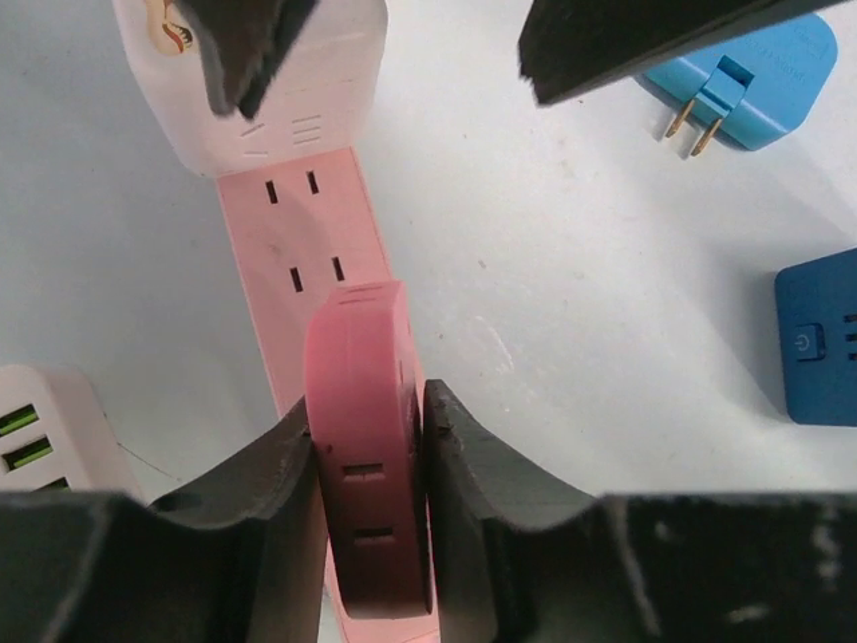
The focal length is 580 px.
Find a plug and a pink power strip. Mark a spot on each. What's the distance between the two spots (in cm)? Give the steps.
Plug: pixel (746, 83), depth ≈ 22.1 cm
Pink power strip: pixel (308, 248), depth ≈ 17.3 cm
Offset across the image ≈ 17.7 cm
Depth offset = 22.1 - 17.3 = 4.8 cm
Straight-line distance = √(offset across the image² + depth offset²) = √(17.7² + 4.8²) = 18.3 cm
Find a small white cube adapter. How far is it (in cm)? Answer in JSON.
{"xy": [12, 434], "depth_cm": 15.3}
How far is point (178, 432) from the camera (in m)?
0.19
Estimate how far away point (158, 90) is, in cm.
12.7
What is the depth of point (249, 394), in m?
0.19
